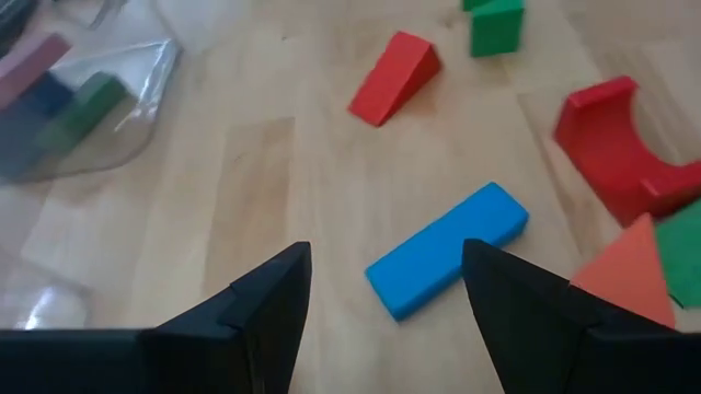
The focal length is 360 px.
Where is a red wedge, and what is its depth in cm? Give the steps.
Pixel: (395, 76)
Edge pixels: (371, 124), (424, 40)
Span in the image = sqrt((424 - 371)^2 + (124 - 40)^2) = 99 px
Real span: about 6.0 cm
Depth = focal length * real span / span in the image = 360 * 6.0 / 99 = 21.8 cm
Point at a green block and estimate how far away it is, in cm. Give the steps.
Pixel: (497, 25)
Edge pixels: (470, 29), (520, 29)
Span in the image = 520 - 470 = 50 px
Real span: about 3.0 cm
Depth = focal length * real span / span in the image = 360 * 3.0 / 50 = 21.6 cm
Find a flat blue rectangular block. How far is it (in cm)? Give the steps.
Pixel: (446, 251)
Edge pixels: (379, 297), (517, 202)
Span in the image = sqrt((517 - 379)^2 + (297 - 202)^2) = 168 px
Real span: about 7.5 cm
Depth = focal length * real span / span in the image = 360 * 7.5 / 168 = 16.1 cm
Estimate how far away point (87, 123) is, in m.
0.281
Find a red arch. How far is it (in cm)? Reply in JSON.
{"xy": [613, 148], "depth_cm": 16.4}
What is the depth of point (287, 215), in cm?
20.3
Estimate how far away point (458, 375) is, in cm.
14.4
